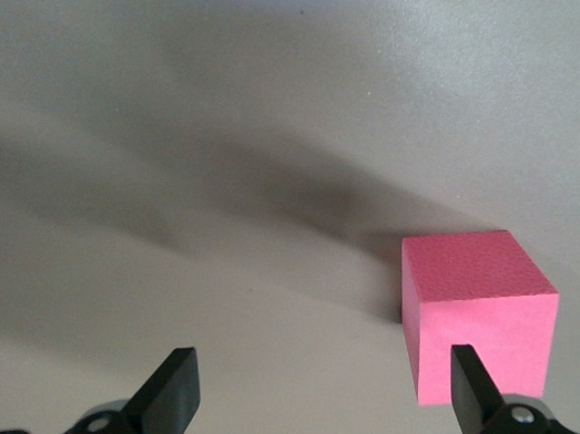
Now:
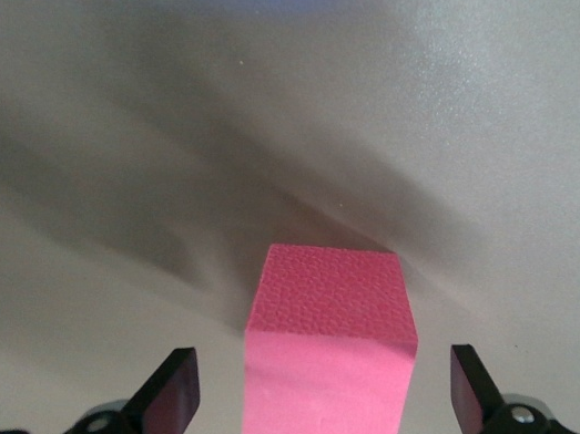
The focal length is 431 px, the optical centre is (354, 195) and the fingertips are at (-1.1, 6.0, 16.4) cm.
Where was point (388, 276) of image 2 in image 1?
[510, 248]
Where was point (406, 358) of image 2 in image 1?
[549, 309]
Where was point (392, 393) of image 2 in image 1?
[539, 341]
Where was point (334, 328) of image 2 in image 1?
[488, 292]
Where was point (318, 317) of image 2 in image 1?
[470, 286]
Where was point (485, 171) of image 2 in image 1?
[576, 148]
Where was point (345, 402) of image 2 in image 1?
[501, 353]
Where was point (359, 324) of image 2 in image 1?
[506, 287]
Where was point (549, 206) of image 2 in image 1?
out of view
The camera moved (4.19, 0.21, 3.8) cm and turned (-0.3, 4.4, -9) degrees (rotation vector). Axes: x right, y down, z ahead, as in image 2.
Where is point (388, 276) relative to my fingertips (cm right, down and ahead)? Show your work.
In image 1: (510, 248)
Lens distortion: small
Corrected for the turn = (510, 248) rotated by (0.3, -4.4, 9) degrees = (464, 265)
Parallax in x = 464 - 388 = 76 px
Pixels from centre = 464 - 354 = 110 px
Depth = (focal length * move right - pixels from centre * move ahead) / parallax = (431 * 4.19 - 110 * 3.8) / 76 = (1805.89 - 418) / 76 = 1387.89 / 76 = 18.3 cm
Right of the camera = (x - centre x) * depth / focal length = (388 - 354) * 18.3 / 431 = 1.4 cm
Down from the camera = (y - centre y) * depth / focal length = (276 - 195) * 18.3 / 431 = 3.4 cm
From the fingertips = (right, down, depth) - fingertips = (1.4, 3.4, 18.3) - (-1.1, 6.0, 16.4) = (2.5, -2.6, 1.9) cm
Between the fingers? no
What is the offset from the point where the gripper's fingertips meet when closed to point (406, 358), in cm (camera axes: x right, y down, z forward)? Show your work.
In image 1: (549, 309)
Lens distortion: small
Corrected for the turn = (549, 309) rotated by (0.3, -4.4, 9) degrees = (491, 329)
Parallax in x = 491 - 406 = 85 px
Pixels from centre = 491 - 354 = 137 px
Depth = (focal length * move right - pixels from centre * move ahead) / parallax = (431 * 4.19 - 137 * 3.8) / 85 = (1805.89 - 520.6) / 85 = 1285.29 / 85 = 15.1 cm
Right of the camera = (x - centre x) * depth / focal length = (406 - 354) * 15.1 / 431 = 1.8 cm
Down from the camera = (y - centre y) * depth / focal length = (358 - 195) * 15.1 / 431 = 5.7 cm
From the fingertips = (right, down, depth) - fingertips = (1.8, 5.7, 15.1) - (-1.1, 6.0, 16.4) = (2.9, -0.3, -1.3) cm
Between the fingers? maybe
